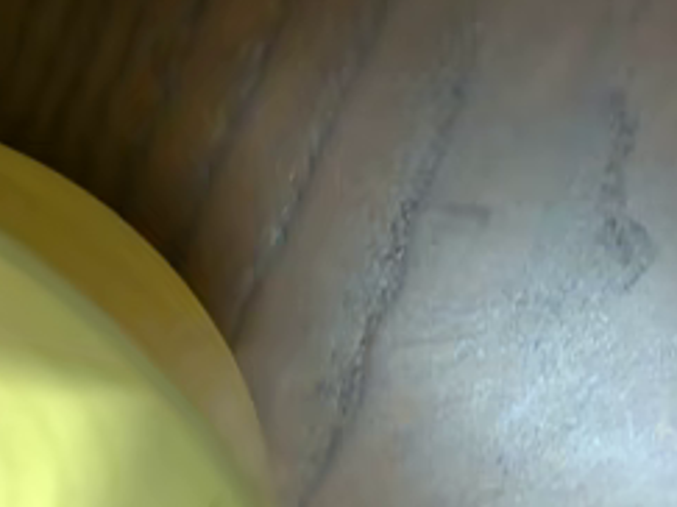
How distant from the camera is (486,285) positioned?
115 millimetres

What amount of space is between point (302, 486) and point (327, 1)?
0.213ft

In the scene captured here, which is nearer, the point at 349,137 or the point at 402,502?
the point at 349,137

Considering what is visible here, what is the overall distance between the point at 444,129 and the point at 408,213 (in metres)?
0.01

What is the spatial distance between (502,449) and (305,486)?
2.8 centimetres

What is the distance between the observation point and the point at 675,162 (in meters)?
0.11

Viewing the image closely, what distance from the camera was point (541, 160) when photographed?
0.11 meters

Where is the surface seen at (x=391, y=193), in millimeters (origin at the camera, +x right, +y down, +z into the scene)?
(6, -7, 109)

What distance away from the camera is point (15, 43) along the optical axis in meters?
0.10

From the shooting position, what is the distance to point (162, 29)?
10.0cm

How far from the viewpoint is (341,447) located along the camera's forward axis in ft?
0.40

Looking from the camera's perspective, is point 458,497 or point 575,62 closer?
point 575,62

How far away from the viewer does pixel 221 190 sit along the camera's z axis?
108 mm

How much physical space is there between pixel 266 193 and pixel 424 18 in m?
0.03

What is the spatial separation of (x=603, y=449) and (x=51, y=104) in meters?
0.09

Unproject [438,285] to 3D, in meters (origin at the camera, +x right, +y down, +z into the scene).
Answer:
(0.012, 0.004, 0.114)

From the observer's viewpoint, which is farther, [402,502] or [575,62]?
[402,502]

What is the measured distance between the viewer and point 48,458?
12.1 centimetres

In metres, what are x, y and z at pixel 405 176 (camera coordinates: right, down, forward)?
(0.008, -0.009, 0.108)

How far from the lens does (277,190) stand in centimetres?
10.8
